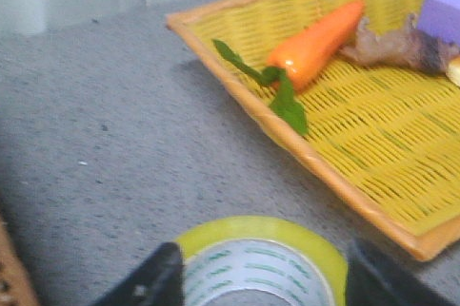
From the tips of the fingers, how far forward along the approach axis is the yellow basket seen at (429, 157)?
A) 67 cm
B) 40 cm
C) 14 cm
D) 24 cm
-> D)
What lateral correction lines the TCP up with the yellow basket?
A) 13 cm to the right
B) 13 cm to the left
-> A)
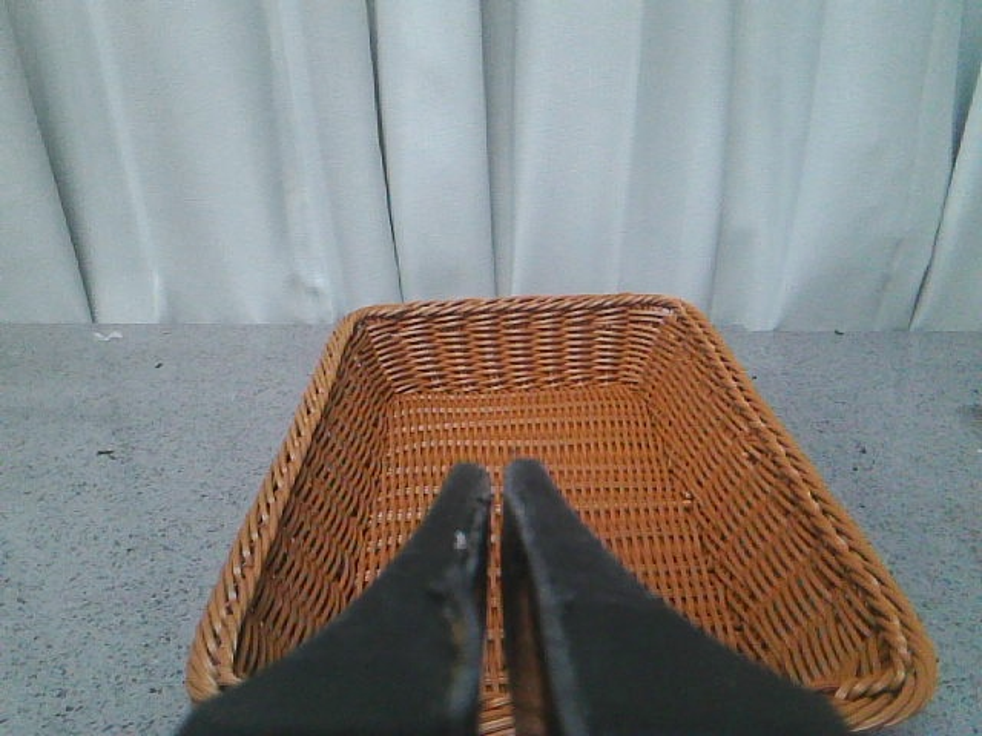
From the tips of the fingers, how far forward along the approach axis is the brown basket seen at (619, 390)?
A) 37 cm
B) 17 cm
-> A)
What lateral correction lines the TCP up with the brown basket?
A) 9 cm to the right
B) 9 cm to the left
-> A)
